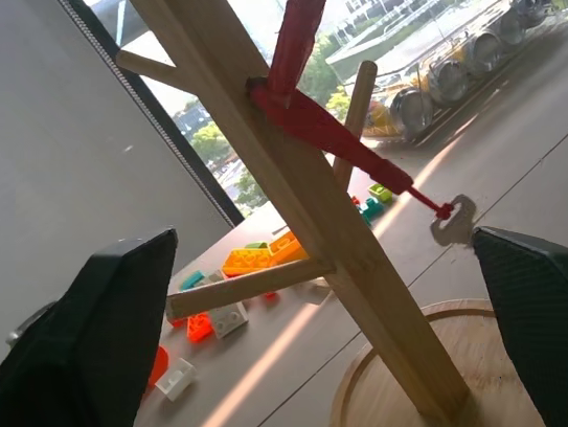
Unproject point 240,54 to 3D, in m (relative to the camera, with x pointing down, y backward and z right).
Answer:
(-0.055, -0.142, -0.015)

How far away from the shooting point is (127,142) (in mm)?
795

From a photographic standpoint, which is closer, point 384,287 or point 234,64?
point 234,64

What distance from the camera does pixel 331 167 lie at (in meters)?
0.16

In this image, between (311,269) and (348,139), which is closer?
(348,139)

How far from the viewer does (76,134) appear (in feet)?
2.52

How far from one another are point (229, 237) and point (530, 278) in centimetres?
59.4

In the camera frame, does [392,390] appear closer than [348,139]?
No

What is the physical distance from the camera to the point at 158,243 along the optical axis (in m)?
0.09

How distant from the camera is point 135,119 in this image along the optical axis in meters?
0.80

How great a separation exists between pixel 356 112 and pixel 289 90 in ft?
0.20

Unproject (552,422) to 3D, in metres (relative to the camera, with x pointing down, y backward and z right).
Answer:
(0.038, -0.074, 0.049)

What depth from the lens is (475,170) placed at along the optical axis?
0.39 meters

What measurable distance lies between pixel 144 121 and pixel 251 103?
0.73m

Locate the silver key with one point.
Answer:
(454, 219)

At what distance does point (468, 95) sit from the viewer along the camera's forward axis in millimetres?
542

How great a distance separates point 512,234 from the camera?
0.09m

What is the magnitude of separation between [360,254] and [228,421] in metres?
0.21
